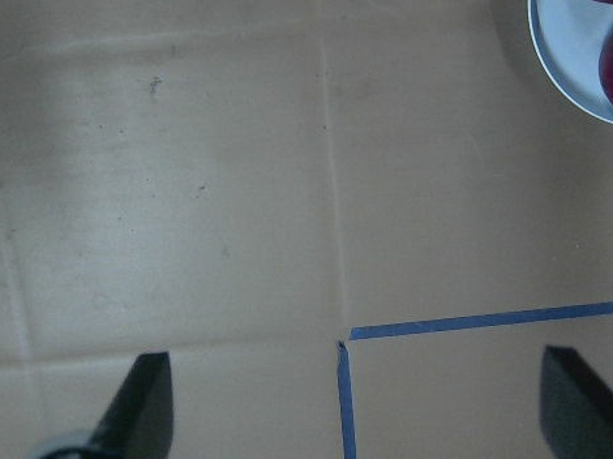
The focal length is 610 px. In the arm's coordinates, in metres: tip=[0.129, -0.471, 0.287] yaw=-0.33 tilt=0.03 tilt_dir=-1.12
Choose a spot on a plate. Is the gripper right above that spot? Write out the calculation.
Plate: pixel (570, 25)
Where the gripper would land: (319, 177)
Gap right in the image ≈ 0.179 m
Gap up in the image ≈ 0.106 m
Image right, in the arm's axes = (cos(yaw), sin(yaw)) = (cos(-0.33), sin(-0.33)) = (0.946, -0.324)
Image up, in the arm's axes = (-sin(yaw), cos(yaw)) = (0.324, 0.946)
Move = gap right × image right + gap up × image up = 0.179 × (0.946, -0.324) + 0.106 × (0.324, 0.946) = (0.204, 0.042) m
Goal = tip + move = (0.129, -0.471) + (0.204, 0.042) = (0.333, -0.429) m
Length of the move = √(0.204² + 0.042²) = 0.208 m
Lined up (within 0.02 m)? 0.208 ≥ 0.02, so no
